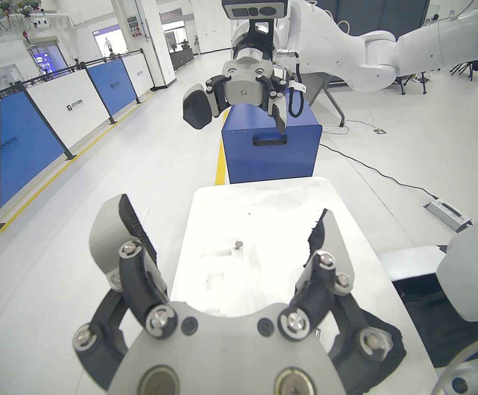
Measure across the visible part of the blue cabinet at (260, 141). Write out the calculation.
Physical size ≈ 40.2 cm
Endpoints: (223, 145), (320, 136)
Apparent size = √((320 − 223)² + (145 − 136)²) = 97 px
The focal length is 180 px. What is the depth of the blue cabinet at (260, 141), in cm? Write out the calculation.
Distance from the camera = focal length × physical size / apparent size = 180 × 40.2 / 97 = 74.6 cm
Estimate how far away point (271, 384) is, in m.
0.048
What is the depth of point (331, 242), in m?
0.092
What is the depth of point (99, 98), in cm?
342.1
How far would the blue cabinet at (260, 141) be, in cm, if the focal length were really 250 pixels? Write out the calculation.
Distance from the camera = focal length × physical size / apparent size = 250 × 40.2 / 97 = 103.6 cm
